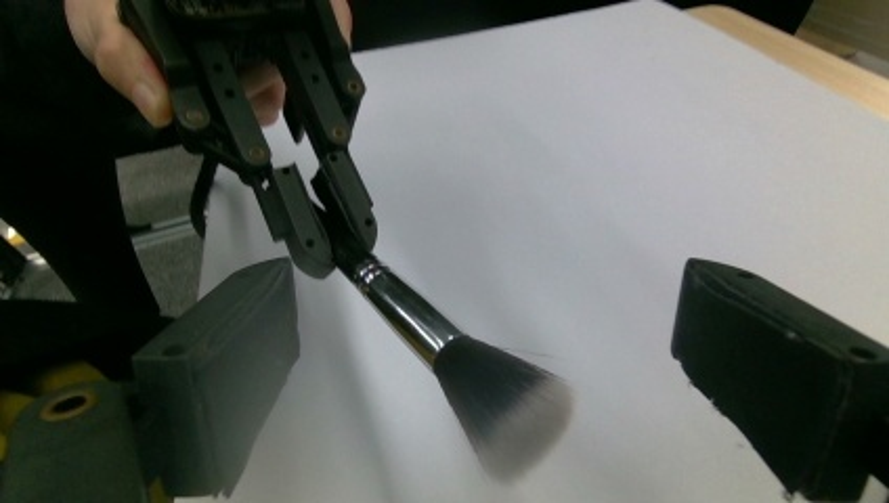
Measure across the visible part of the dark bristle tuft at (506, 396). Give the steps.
Actual span ≈ 2.3 cm
Endpoints: (461, 420), (551, 374)
Apparent span = √((551 − 461)² + (420 − 374)²) = 101 px
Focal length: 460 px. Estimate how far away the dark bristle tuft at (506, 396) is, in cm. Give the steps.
Distance from the camera = focal length × actual span ÷ apparent span = 460 × 2.3 ÷ 101 = 10.5 cm
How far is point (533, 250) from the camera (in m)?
0.274
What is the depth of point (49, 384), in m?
0.317
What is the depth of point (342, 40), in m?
0.179
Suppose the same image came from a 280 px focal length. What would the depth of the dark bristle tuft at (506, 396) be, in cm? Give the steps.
Distance from the camera = focal length × actual span ÷ apparent span = 280 × 2.3 ÷ 101 = 6.4 cm
